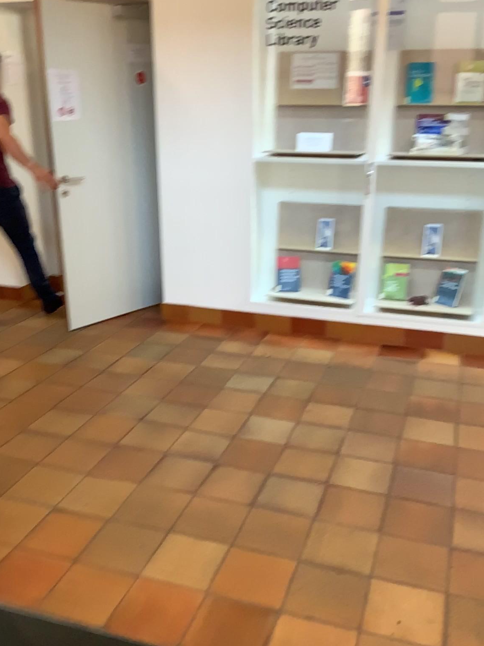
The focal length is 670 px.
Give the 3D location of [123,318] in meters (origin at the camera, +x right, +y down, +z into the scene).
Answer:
(-0.84, -0.03, 4.72)

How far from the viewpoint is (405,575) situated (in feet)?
7.48

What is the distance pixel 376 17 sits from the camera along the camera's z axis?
384cm

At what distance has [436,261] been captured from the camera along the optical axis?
14.7ft

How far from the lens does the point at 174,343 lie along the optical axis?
426 cm

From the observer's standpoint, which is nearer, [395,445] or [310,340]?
[395,445]

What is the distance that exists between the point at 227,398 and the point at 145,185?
6.47ft

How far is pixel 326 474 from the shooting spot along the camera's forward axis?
2874 millimetres

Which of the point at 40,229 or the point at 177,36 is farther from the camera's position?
the point at 40,229

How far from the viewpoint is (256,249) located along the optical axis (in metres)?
4.83

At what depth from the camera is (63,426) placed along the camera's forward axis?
3.24 metres

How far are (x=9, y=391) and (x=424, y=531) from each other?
2.25m

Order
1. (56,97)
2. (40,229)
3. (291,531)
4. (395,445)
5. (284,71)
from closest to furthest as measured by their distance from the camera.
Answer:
(291,531) < (395,445) < (56,97) < (284,71) < (40,229)

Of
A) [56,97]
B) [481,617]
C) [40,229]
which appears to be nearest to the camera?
[481,617]

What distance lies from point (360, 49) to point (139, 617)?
357cm

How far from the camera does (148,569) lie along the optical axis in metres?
2.30

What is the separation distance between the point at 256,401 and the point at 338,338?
1.03 m

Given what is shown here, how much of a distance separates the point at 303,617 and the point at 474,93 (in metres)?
3.27

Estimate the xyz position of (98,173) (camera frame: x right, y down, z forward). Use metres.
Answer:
(-0.96, -1.00, 4.47)

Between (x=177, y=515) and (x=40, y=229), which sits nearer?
(x=177, y=515)

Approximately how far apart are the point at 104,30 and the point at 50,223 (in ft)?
4.40

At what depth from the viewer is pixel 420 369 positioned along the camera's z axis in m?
3.94

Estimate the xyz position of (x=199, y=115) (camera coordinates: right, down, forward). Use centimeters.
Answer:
(-28, -134, 435)
